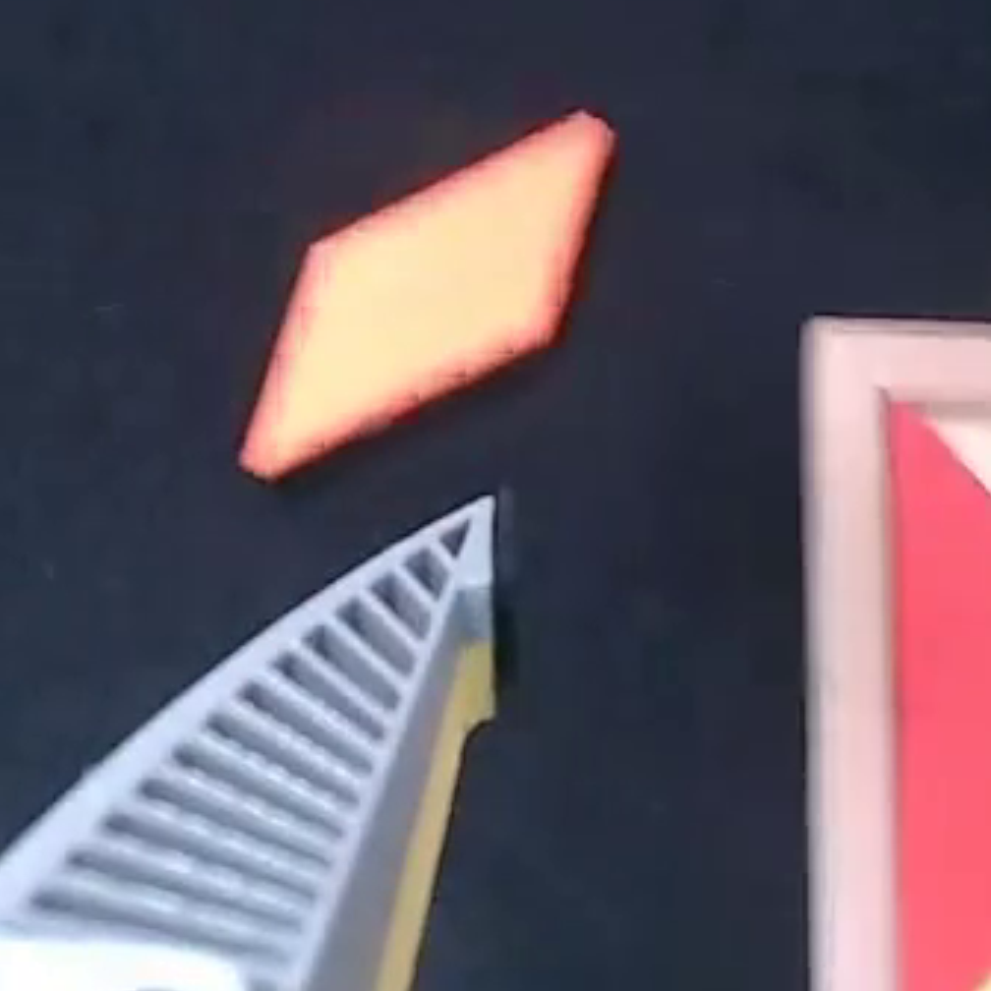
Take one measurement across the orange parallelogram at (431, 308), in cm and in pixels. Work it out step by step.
Physical size ≈ 3.1 cm
Edge pixels: (381, 209), (467, 380)
Size in pixels = sqrt((467 - 381)^2 + (380 - 209)^2) = 191 px
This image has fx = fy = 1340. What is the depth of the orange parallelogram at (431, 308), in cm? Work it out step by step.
Distance = focal length * physical size / size in pixels = 1340 * 3.1 / 191 = 21.7 cm
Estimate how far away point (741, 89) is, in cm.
22.2
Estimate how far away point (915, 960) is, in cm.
19.6
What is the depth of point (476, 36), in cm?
21.9
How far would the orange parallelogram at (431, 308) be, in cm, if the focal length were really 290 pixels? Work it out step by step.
Distance = focal length * physical size / size in pixels = 290 * 3.1 / 191 = 4.7 cm
